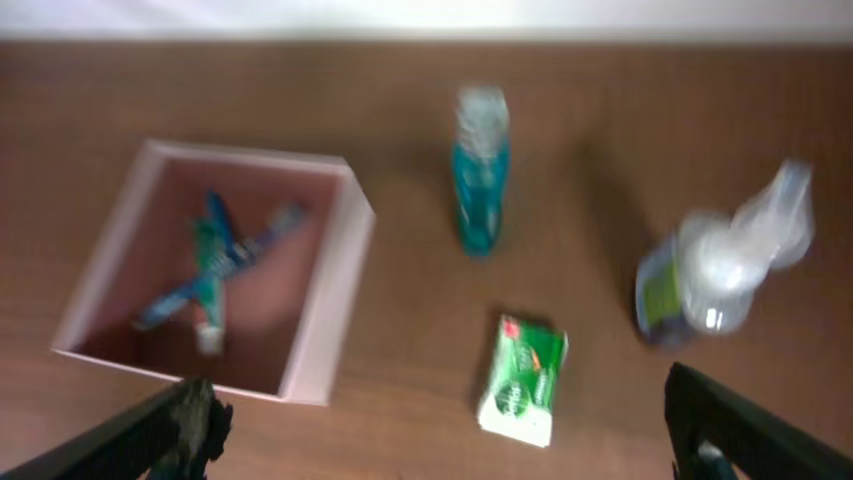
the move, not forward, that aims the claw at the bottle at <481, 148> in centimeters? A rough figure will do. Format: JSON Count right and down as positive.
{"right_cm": 4, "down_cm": -1}
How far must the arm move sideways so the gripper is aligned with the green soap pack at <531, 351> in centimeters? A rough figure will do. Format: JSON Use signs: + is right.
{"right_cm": 9}
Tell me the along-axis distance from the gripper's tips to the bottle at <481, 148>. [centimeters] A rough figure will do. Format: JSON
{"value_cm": 21}
